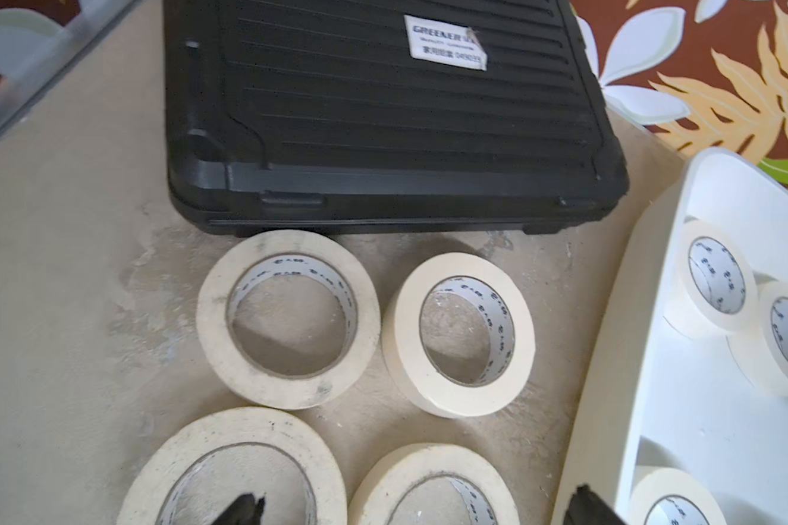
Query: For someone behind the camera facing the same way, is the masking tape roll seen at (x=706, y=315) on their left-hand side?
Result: no
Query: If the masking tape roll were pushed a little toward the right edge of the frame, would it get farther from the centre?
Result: yes
